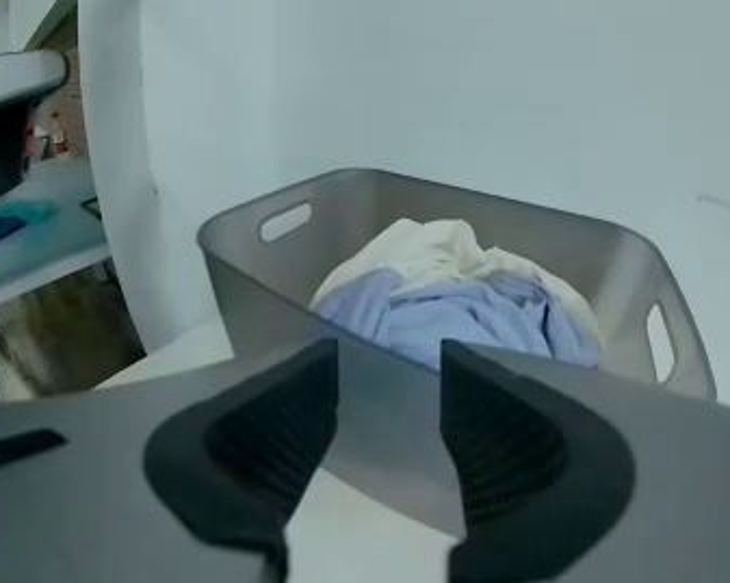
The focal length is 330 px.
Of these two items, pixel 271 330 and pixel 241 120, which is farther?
pixel 241 120

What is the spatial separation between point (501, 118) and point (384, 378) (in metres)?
0.268

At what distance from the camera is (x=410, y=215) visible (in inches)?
15.37

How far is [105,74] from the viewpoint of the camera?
0.347 m

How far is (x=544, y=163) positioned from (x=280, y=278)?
0.993 ft

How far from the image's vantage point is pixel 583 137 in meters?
0.244

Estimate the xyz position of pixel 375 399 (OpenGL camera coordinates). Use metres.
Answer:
(0.006, -0.060, -0.187)

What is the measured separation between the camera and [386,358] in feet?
0.520

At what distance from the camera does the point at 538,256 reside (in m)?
0.327

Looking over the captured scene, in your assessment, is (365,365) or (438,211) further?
(438,211)

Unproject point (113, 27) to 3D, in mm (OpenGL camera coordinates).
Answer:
(-352, 317, -283)

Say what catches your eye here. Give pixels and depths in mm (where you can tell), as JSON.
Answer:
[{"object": "clothes", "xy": [458, 287]}, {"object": "basket", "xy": [263, 287], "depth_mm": 197}]

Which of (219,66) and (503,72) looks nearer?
(503,72)

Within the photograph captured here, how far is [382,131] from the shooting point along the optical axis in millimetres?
356

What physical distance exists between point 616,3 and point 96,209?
115.9cm

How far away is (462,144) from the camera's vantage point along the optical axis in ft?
1.025

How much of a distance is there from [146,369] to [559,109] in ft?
1.901

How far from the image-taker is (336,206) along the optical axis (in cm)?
39.8
